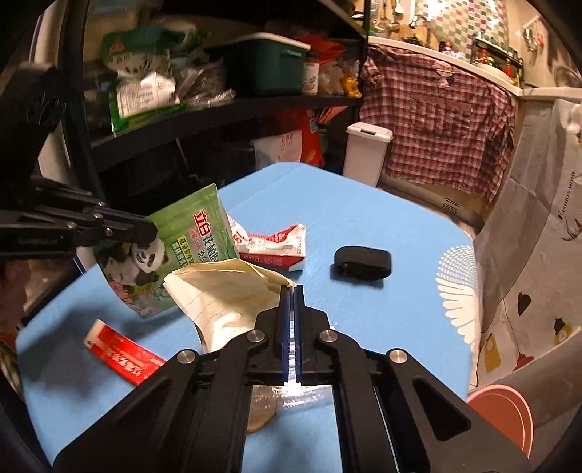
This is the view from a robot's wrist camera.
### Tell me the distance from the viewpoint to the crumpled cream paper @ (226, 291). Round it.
about 0.12 metres

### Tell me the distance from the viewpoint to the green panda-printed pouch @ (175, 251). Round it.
about 0.16 metres

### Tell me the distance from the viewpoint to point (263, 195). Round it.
about 0.39 metres

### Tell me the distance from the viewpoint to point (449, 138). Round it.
about 0.78 metres

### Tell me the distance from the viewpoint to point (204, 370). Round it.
about 0.06 metres

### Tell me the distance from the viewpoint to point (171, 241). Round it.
about 0.16 metres

